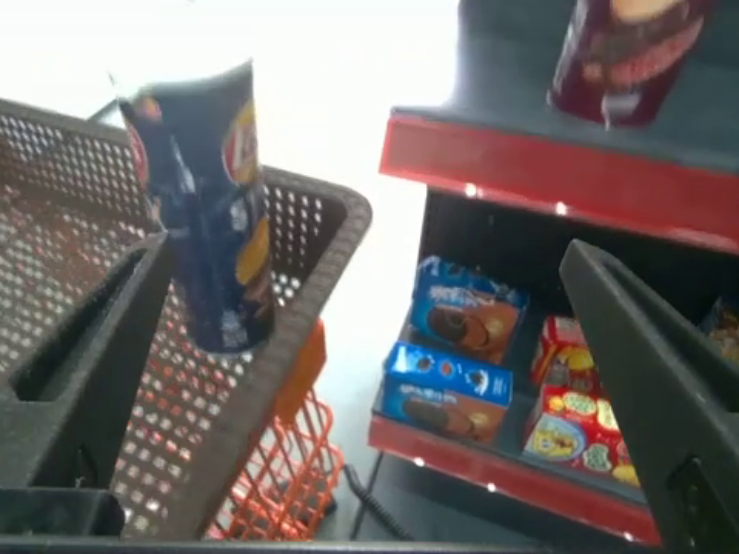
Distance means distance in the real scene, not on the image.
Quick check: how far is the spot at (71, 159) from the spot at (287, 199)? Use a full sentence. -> As the crow flies, the spot at (71, 159) to the spot at (287, 199) is 199 millimetres.
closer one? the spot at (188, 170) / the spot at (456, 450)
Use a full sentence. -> Of the spot at (188, 170) and the spot at (456, 450), the lower depth value goes to the spot at (188, 170).
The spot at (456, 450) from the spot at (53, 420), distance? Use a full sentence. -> Going straight from the spot at (456, 450) to the spot at (53, 420) covers 528 millimetres.
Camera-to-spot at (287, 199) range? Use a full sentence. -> The camera sees the spot at (287, 199) at a depth of 336 millimetres.
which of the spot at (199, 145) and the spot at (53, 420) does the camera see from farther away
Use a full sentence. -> Of the pair the spot at (199, 145) and the spot at (53, 420), the one farther out is the spot at (199, 145).
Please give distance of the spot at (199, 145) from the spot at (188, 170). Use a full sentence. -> The straight-line distance between the spot at (199, 145) and the spot at (188, 170) is 12 millimetres.
